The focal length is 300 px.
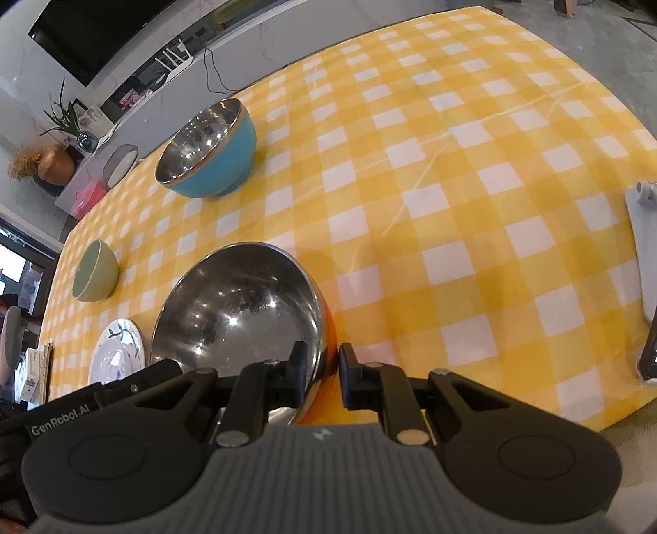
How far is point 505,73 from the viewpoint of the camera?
24.0 centimetres

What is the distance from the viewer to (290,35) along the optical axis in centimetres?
118.9

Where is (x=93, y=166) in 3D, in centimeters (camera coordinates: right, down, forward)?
(-161.7, -76.8, 161.0)

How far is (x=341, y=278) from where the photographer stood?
0.227 meters

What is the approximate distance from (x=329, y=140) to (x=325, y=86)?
0.396ft

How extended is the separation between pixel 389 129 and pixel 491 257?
0.163m

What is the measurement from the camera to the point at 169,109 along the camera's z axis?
4.680 ft

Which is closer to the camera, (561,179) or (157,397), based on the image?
(157,397)

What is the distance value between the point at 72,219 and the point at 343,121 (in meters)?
2.876

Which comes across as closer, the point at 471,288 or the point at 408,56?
the point at 471,288

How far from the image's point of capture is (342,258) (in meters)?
0.233

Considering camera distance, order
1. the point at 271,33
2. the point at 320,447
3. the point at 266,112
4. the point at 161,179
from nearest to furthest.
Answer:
the point at 320,447, the point at 161,179, the point at 266,112, the point at 271,33

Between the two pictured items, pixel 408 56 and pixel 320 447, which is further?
pixel 408 56

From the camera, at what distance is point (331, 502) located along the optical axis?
0.040 meters

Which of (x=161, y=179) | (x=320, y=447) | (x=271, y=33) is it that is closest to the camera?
(x=320, y=447)

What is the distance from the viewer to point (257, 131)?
14.51 inches

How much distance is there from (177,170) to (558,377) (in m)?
0.409

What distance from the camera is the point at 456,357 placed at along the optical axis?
0.170m

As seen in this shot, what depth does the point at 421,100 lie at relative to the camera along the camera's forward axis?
0.886 ft

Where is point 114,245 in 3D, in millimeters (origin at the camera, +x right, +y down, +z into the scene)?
(-360, -53, 440)

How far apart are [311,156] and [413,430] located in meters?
0.287

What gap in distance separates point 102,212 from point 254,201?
498 millimetres

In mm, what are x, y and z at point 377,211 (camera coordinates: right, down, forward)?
(42, -51, 237)
